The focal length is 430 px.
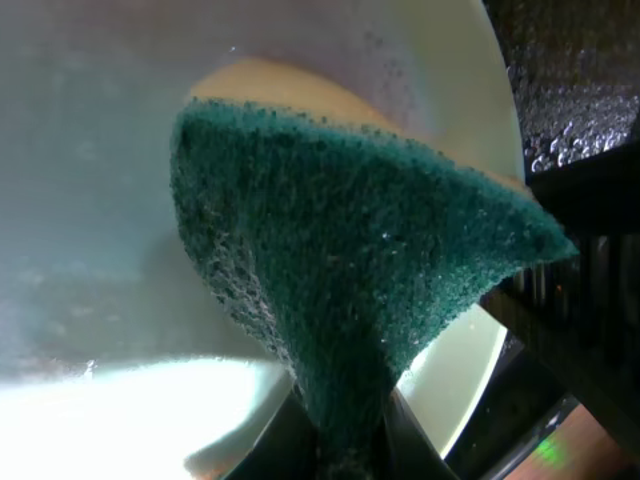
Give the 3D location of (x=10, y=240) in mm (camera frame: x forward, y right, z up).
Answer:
(77, -54, 0)

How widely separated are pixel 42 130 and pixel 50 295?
0.100 feet

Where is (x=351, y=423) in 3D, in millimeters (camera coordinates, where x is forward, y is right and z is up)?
(70, 5, -30)

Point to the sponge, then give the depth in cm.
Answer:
(340,240), 6.4 cm

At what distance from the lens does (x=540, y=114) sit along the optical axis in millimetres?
110

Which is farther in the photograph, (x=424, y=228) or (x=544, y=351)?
(x=544, y=351)

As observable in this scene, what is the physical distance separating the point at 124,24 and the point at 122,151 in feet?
0.07

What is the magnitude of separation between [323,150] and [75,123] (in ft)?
0.15

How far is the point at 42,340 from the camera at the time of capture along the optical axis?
0.09 m

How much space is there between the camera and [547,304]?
0.09 metres

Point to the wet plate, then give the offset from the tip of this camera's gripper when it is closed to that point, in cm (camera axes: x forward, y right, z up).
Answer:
(48,200), offset (-1.7, -5.2, 4.1)

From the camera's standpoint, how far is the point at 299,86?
8.5cm

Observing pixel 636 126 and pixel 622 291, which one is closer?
pixel 622 291

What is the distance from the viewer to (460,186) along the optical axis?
63 mm

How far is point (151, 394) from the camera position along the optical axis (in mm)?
98

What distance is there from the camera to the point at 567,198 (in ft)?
0.24

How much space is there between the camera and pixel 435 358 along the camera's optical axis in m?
0.12
